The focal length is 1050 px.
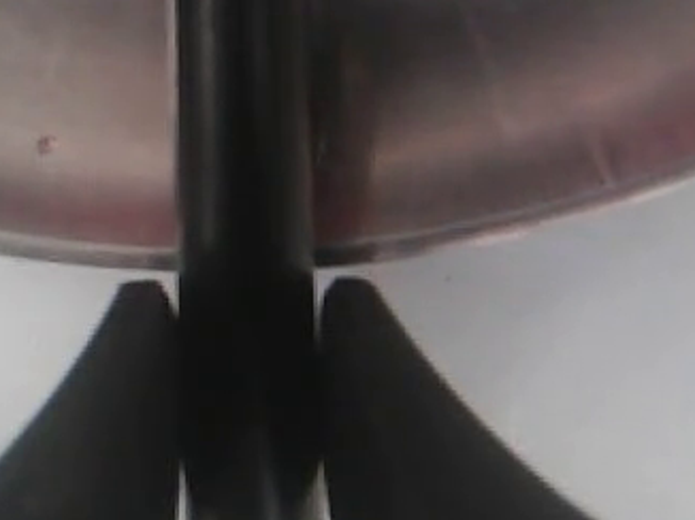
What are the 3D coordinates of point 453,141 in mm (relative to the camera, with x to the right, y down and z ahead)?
(13, -14, 127)

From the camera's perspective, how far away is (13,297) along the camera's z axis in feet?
0.500

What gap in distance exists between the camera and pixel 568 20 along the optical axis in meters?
0.124

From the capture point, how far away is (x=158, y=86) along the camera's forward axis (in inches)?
5.09

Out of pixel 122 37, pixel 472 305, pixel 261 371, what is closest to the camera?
pixel 261 371

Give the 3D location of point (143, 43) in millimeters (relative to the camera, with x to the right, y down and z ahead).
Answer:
(-25, -27, 127)

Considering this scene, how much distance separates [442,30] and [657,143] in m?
0.030

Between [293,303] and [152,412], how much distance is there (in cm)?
2.1

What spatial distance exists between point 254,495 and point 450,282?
0.051 m

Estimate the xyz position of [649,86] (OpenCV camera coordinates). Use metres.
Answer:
(0.035, -0.021, 0.127)

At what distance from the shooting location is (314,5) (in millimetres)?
121

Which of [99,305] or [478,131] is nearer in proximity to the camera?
[478,131]

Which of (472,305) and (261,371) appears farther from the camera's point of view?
(472,305)

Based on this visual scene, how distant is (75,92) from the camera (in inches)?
5.11

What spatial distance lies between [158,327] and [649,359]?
7.9cm

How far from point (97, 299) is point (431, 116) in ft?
0.191

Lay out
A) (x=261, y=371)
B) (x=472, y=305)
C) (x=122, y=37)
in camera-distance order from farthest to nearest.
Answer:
(x=472, y=305) > (x=122, y=37) > (x=261, y=371)

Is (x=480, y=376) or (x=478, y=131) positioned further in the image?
(x=480, y=376)

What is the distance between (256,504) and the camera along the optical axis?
11.0cm

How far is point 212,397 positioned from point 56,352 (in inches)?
2.81

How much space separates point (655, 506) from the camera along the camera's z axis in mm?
167

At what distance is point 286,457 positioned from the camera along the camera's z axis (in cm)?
8.5

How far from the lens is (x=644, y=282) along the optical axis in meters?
0.149
